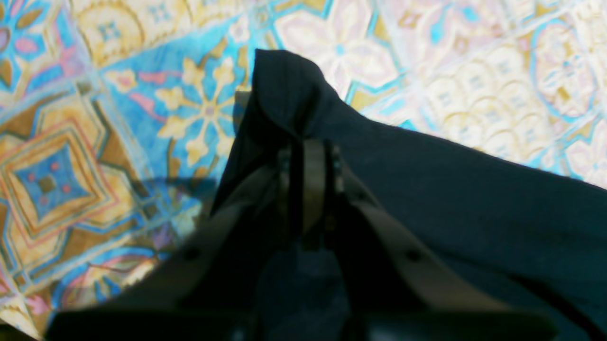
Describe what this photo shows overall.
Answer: A dark piece of fabric lies over a surface with a colourful tile-like pattern of flowers and geometric shapes. A blurry dark shape, likely part of the gripper, reaches in from the bottom and meets the fabric near the middle.
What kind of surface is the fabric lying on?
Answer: A colourful, tile-patterned surface
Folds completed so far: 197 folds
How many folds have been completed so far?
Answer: 197 folds
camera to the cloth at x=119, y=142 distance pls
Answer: The camera is separated from the cloth at x=119, y=142 by 14.2 cm.
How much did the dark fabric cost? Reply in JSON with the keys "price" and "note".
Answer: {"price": null, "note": "The photo doesn't show what the fabric cost."}
